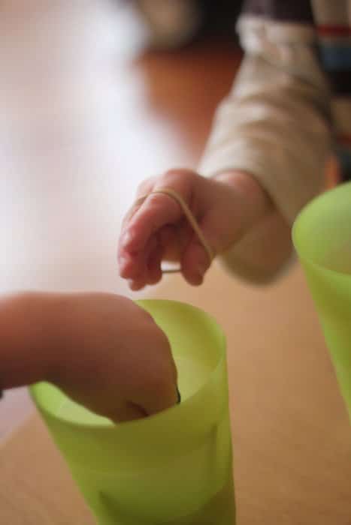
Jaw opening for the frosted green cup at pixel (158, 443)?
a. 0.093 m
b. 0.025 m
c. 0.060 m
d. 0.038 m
a
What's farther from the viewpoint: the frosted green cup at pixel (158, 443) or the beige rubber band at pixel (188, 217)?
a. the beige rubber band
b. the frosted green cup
a
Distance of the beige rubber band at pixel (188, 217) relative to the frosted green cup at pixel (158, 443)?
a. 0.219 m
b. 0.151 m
b
